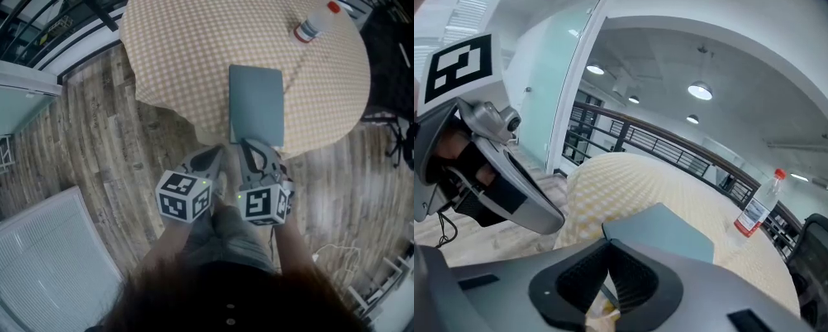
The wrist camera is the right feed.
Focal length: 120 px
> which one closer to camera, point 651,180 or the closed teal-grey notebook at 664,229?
closed teal-grey notebook at 664,229
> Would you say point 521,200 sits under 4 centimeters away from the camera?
No.
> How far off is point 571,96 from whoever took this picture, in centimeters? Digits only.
126.2
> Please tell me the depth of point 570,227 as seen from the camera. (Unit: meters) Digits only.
0.154
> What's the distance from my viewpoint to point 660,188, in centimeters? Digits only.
38.3
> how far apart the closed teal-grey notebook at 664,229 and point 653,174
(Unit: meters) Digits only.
0.319
